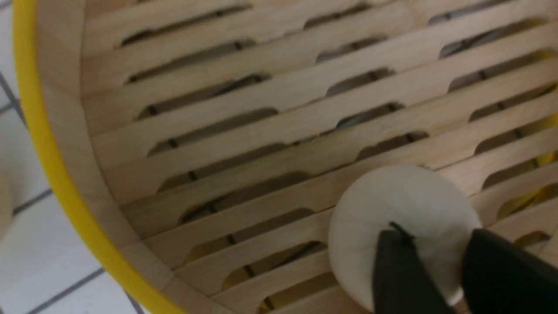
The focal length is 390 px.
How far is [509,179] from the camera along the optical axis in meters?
0.15

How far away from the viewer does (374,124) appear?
15.2 cm

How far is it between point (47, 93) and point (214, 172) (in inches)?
2.33

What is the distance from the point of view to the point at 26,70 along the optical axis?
0.343 feet

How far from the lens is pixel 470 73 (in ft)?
0.52

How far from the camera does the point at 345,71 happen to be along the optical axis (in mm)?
154

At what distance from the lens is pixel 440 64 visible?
0.518ft

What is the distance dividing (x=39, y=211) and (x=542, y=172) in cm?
20.4

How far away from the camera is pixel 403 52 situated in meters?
0.16

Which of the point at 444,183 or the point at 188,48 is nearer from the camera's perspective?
the point at 444,183

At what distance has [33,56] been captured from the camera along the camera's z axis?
10.6cm

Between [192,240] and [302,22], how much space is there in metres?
0.09

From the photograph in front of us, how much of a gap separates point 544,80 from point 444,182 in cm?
8.1

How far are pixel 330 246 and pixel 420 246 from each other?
26 millimetres

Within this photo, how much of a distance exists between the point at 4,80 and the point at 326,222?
14.6 centimetres

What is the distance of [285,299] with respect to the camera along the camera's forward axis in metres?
0.14

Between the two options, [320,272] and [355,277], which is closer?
[355,277]

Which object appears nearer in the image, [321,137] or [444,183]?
[444,183]

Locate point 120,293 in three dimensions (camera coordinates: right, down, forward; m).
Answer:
(-0.067, 0.055, 0.165)

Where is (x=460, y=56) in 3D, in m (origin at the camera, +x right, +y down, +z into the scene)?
(0.072, -0.042, 0.159)

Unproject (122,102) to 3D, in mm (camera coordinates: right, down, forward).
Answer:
(-56, -21, 139)
